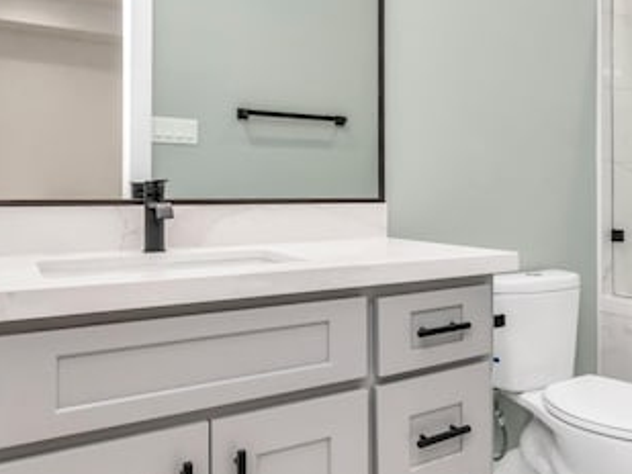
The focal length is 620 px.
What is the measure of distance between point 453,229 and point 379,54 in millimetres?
577

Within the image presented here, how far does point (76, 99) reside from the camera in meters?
1.45

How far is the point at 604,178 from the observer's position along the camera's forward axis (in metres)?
2.17

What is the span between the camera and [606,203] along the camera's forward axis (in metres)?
2.18

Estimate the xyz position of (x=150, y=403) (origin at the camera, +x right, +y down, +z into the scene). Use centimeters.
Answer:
(-24, 25, 102)

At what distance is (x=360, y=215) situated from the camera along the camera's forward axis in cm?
173

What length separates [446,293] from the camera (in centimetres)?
127

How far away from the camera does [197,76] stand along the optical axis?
1.56 meters

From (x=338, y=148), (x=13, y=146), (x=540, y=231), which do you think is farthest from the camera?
(x=540, y=231)

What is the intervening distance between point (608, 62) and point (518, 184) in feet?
2.20

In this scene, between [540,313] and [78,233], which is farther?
[540,313]

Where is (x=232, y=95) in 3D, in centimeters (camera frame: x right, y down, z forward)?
(-20, -36, 160)

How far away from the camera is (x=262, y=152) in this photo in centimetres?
163

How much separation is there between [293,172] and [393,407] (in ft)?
2.29

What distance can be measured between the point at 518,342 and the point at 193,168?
1.05 meters

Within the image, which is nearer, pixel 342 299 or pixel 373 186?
pixel 342 299

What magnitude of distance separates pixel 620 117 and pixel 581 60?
0.94 feet

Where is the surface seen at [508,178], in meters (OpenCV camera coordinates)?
(0.64, -0.19, 1.96)

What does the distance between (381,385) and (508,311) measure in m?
0.74

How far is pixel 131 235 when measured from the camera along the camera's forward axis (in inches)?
59.1

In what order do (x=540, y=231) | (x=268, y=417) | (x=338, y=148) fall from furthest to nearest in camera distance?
(x=540, y=231) → (x=338, y=148) → (x=268, y=417)

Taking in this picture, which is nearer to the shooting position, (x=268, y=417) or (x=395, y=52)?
(x=268, y=417)

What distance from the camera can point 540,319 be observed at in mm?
1814
